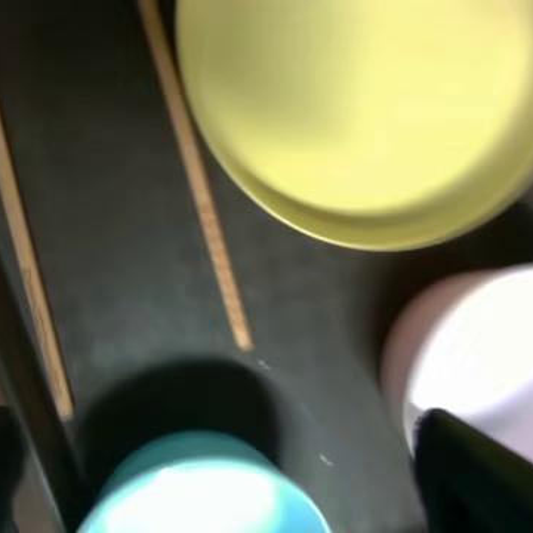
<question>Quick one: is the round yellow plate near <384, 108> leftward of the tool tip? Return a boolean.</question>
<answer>False</answer>
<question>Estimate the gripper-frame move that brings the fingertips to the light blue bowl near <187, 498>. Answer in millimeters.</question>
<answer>Using the gripper's own axes, the move from the fingertips to the light blue bowl near <187, 498> is 12 millimeters left, 137 millimeters down and 93 millimeters forward.</answer>
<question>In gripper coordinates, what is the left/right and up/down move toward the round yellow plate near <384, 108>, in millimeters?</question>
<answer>The gripper should go 82 millimeters right and 40 millimeters up.</answer>
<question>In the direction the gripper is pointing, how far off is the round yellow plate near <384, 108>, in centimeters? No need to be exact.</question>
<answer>Estimated 17 centimeters.</answer>
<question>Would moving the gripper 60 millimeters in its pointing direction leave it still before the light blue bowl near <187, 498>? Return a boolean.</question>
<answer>True</answer>
